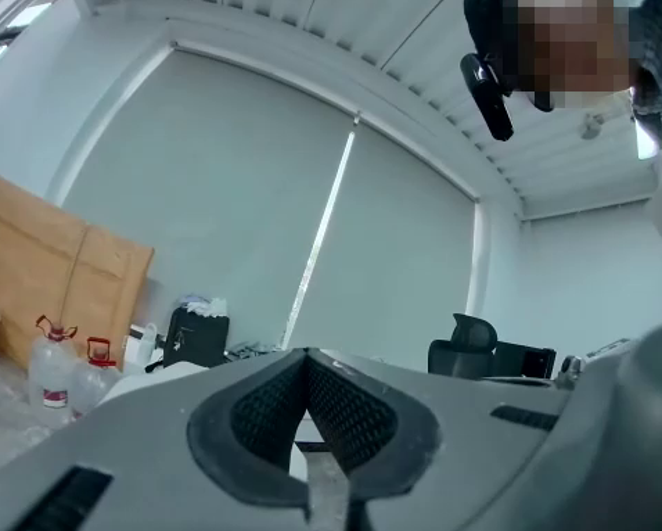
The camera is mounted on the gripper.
How far does the camera sit from pixel x=425, y=82?
a. 135cm b. 71cm
a. 135cm
Need the closer of pixel x=316, y=237 and pixel x=406, y=282 to the camera.
a. pixel x=406, y=282 b. pixel x=316, y=237
b. pixel x=316, y=237
I want to know how far pixel x=360, y=67 is from the camera.
a. 64cm b. 258cm c. 516cm d. 129cm
d. 129cm
distance from camera to pixel x=272, y=250?
a. 274cm b. 132cm
b. 132cm
How far away from the viewer does pixel x=472, y=131 sit?
a. 167cm b. 349cm c. 729cm
a. 167cm
Estimate the distance from the camera to pixel x=211, y=85.
a. 24cm b. 11cm c. 107cm d. 50cm
c. 107cm
How far does pixel x=211, y=85 sit from pixel x=472, y=131?
a. 238cm b. 130cm c. 799cm d. 436cm
a. 238cm
